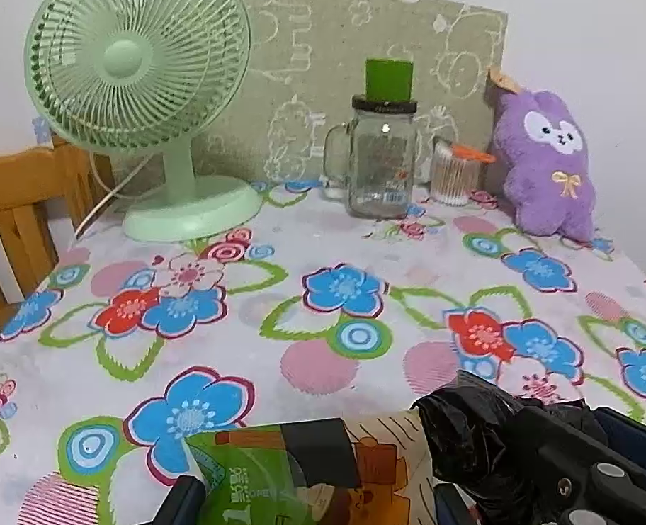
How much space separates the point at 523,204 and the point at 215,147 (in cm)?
41.6

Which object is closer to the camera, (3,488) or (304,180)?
(3,488)

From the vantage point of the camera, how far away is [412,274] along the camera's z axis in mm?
401

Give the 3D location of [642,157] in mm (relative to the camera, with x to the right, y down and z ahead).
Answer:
(536, -220, 591)

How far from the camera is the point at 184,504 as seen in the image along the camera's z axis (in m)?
0.087

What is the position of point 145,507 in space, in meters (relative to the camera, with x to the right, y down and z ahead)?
(-0.097, 0.126, 0.192)

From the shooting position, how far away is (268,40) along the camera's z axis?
53.0cm

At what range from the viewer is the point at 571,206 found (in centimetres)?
48.5

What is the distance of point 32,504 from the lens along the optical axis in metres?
0.183

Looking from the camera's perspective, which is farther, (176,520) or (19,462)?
(19,462)

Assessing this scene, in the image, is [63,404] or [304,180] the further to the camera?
[304,180]

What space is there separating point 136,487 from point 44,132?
573 millimetres

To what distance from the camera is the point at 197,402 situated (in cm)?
26.2

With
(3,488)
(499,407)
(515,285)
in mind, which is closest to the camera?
(499,407)

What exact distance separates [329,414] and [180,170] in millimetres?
354

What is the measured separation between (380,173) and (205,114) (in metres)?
0.195

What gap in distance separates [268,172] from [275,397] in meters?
0.418

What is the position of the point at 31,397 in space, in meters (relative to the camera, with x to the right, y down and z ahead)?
(-0.215, 0.086, 0.258)

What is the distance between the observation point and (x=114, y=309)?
0.353m

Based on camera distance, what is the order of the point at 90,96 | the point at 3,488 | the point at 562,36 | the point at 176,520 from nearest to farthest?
the point at 176,520, the point at 3,488, the point at 90,96, the point at 562,36

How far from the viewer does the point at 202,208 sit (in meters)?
0.484

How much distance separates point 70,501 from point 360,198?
0.410 meters

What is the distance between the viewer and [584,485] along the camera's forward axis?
68mm
